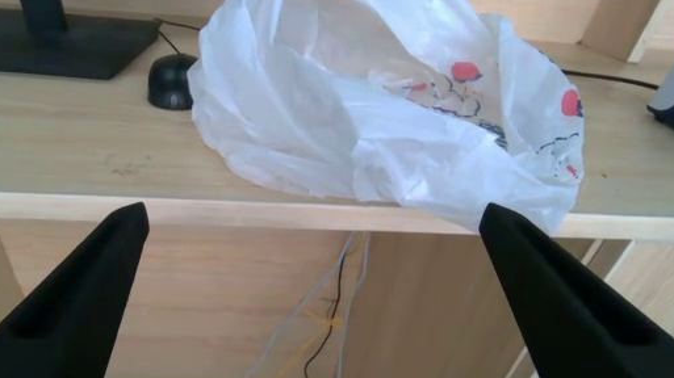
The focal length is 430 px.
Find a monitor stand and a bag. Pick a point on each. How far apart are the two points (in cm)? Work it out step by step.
Monitor stand: pixel (37, 41), depth ≈ 46.5 cm
Bag: pixel (340, 95), depth ≈ 18.8 cm
Difference across the image ≈ 32.9 cm
Depth difference = 46.5 - 18.8 = 27.7 cm
Distance = √(difference across the image² + depth difference²) = √(32.9² + 27.7²) = 43.0 cm
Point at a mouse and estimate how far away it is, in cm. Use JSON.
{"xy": [168, 95], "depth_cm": 36.3}
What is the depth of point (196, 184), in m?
0.273
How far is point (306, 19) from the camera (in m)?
0.412
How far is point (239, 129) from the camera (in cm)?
28.6
